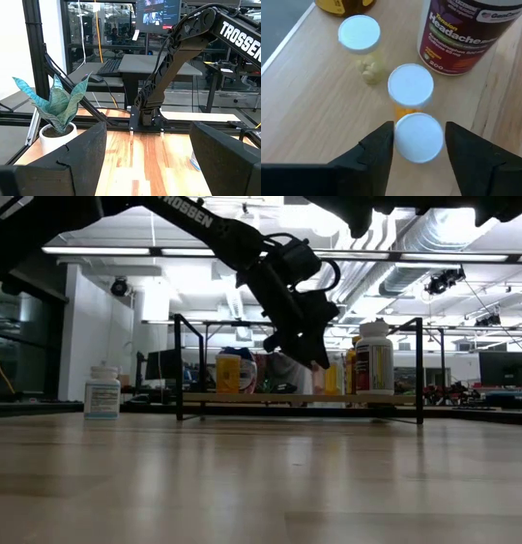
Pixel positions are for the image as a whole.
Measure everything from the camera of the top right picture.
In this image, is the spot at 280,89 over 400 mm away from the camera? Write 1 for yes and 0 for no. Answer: 0
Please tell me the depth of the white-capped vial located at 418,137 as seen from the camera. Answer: Around 87 mm.
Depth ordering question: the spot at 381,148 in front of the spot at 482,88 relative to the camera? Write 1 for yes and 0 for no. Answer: 1
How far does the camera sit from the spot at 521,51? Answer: Around 203 mm.
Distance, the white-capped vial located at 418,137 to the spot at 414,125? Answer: Around 7 mm.
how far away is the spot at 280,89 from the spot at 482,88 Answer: Around 212 mm.
